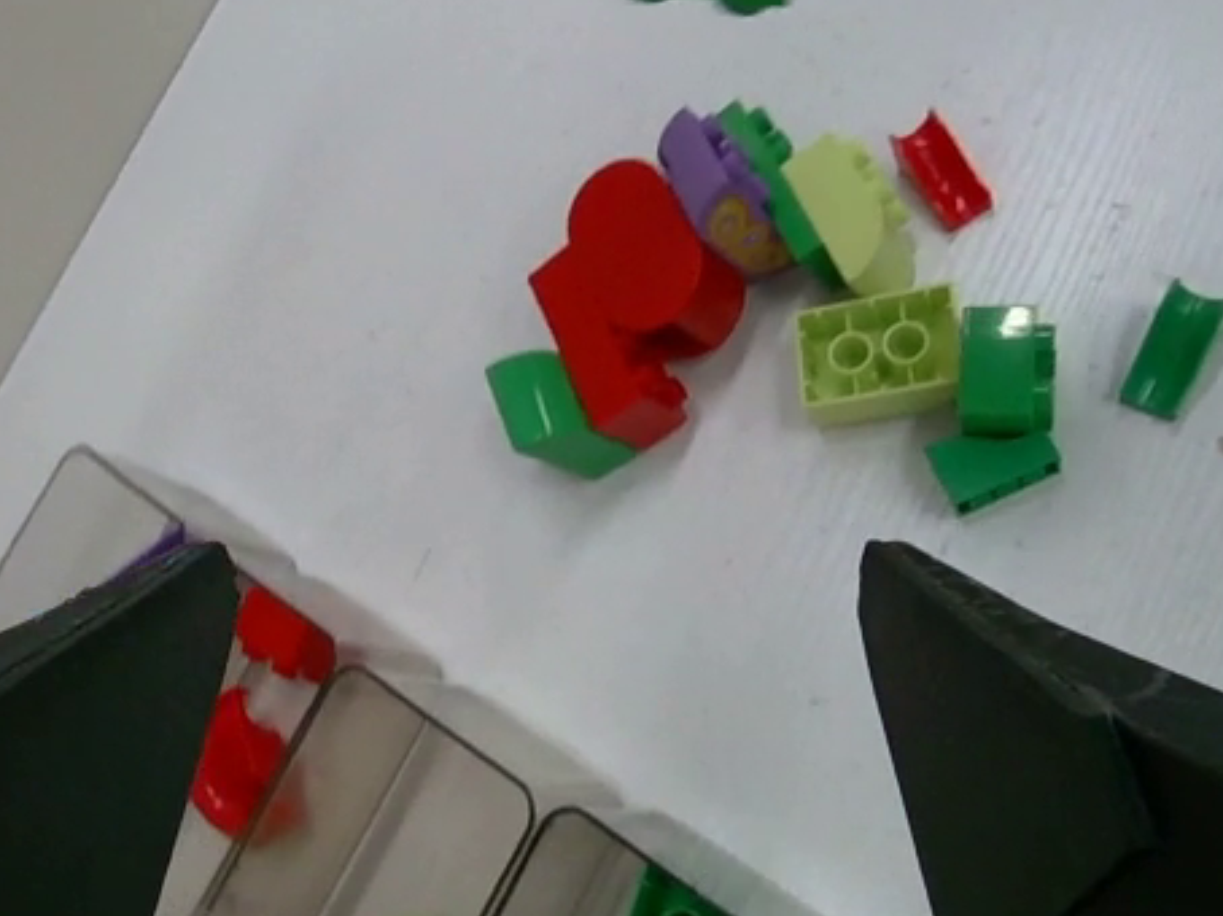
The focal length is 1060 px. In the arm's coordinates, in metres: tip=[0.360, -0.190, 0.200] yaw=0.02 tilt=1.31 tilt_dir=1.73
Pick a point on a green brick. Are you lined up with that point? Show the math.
Green brick: pixel (879, 356)
Going straight down, the gripper lands at: (845, 721)
Offset right in the picture ≈ 0.025 m
Offset up in the picture ≈ 0.102 m
Picture right, in the arm's axes = (cos(yaw), sin(yaw)) = (cos(0.02), sin(0.02)) = (1.000, 0.020)
Picture up, in the arm's axes = (-sin(yaw), cos(yaw)) = (-0.020, 1.000)
Move = offset right × picture right + offset up × picture up = 0.025 × (1.000, 0.020) + 0.102 × (-0.020, 1.000) = (0.023, 0.102) m
Target = tip + move = (0.360, -0.190) + (0.023, 0.102) = (0.383, -0.088) m
Length of the move = √(0.023² + 0.102²) = 0.105 m
Lined up (within 0.02 m)? 0.105 ≥ 0.02, so no
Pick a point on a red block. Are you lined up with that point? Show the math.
Red block: pixel (276, 631)
Going straight down, the gripper lands at: (845, 721)
Offset right in the picture ≈ -0.175 m
Offset up in the picture ≈ 0.036 m
Picture right, in the arm's axes = (cos(yaw), sin(yaw)) = (cos(0.02), sin(0.02)) = (1.000, 0.020)
Picture up, in the arm's axes = (-sin(yaw), cos(yaw)) = (-0.020, 1.000)
Move = offset right × picture right + offset up × picture up = -0.175 × (1.000, 0.020) + 0.036 × (-0.020, 1.000) = (-0.176, 0.033) m
Target = tip + move = (0.360, -0.190) + (-0.176, 0.033) = (0.184, -0.157) m
Length of the move = √((-0.176)² + 0.033²) = 0.179 m
Lined up (within 0.02 m)? 0.179 ≥ 0.02, so no
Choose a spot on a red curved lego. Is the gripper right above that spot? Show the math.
Red curved lego: pixel (933, 160)
Going straight down, the gripper lands at: (845, 721)
Offset right in the picture ≈ 0.048 m
Offset up in the picture ≈ 0.166 m
Picture right, in the arm's axes = (cos(yaw), sin(yaw)) = (cos(0.02), sin(0.02)) = (1.000, 0.020)
Picture up, in the arm's axes = (-sin(yaw), cos(yaw)) = (-0.020, 1.000)
Move = offset right × picture right + offset up × picture up = 0.048 × (1.000, 0.020) + 0.166 × (-0.020, 1.000) = (0.045, 0.167) m
Target = tip + move = (0.360, -0.190) + (0.045, 0.167) = (0.405, -0.023) m
Length of the move = √(0.045² + 0.167²) = 0.173 m
Lined up (within 0.02 m)? 0.173 ≥ 0.02, so no
